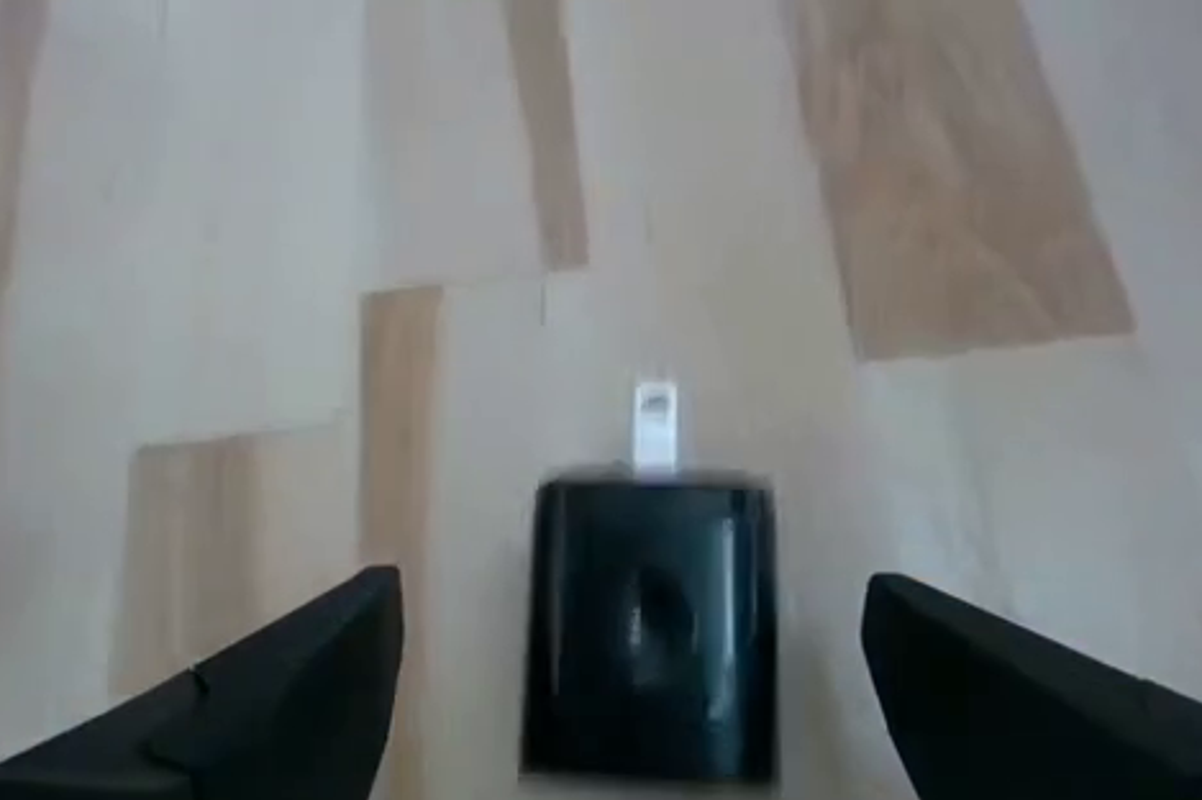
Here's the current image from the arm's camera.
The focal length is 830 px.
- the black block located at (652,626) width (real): 1.2 in
